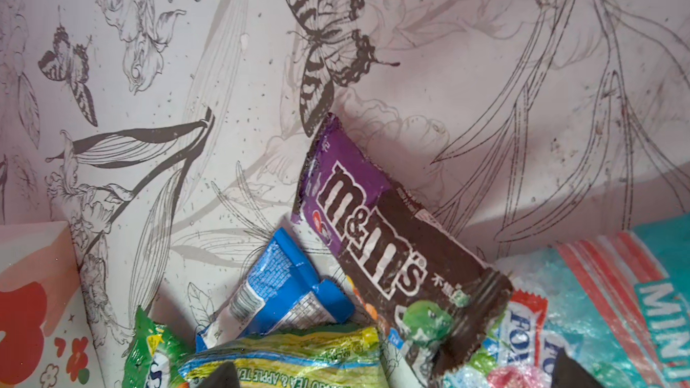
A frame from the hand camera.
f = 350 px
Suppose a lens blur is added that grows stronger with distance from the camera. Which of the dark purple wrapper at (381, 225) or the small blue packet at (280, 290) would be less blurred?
the dark purple wrapper
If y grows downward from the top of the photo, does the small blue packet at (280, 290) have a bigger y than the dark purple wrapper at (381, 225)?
yes
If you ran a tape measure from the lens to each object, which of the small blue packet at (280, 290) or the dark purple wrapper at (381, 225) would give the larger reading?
the small blue packet
